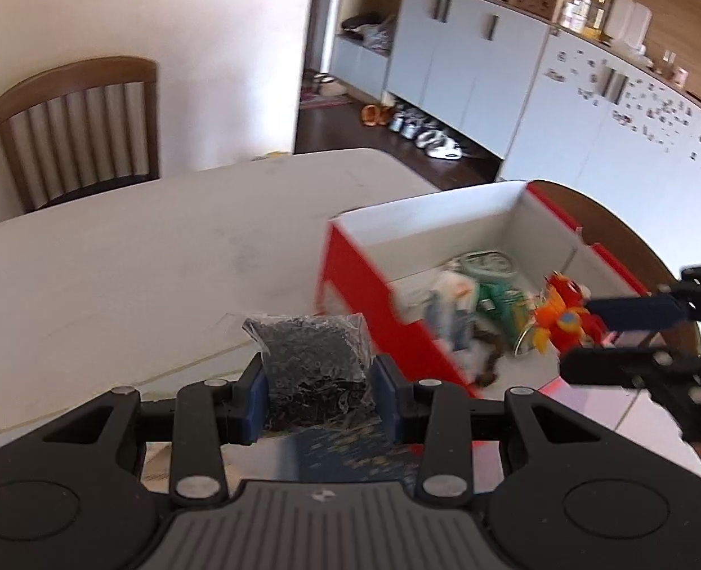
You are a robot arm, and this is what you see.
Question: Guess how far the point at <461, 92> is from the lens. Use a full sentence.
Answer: As far as I can tell, the point at <461, 92> is 211.1 centimetres from the camera.

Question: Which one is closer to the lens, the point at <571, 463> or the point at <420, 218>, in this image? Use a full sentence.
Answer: Depth-wise, of the point at <571, 463> and the point at <420, 218>, the nearer is the point at <571, 463>.

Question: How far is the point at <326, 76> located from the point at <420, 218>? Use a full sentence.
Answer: Between the point at <326, 76> and the point at <420, 218>, the distance is 282.5 centimetres.

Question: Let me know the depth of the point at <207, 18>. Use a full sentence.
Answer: In camera coordinates, the point at <207, 18> has a depth of 95.3 centimetres.

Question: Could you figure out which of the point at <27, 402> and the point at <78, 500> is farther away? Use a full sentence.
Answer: Out of the point at <27, 402> and the point at <78, 500>, the one further from the camera is the point at <27, 402>.

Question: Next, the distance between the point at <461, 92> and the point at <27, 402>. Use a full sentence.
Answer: The distance separating the point at <461, 92> and the point at <27, 402> is roughly 236.2 centimetres.

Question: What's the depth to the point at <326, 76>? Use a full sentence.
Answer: The distance between the lens and the point at <326, 76> is 281.3 centimetres.

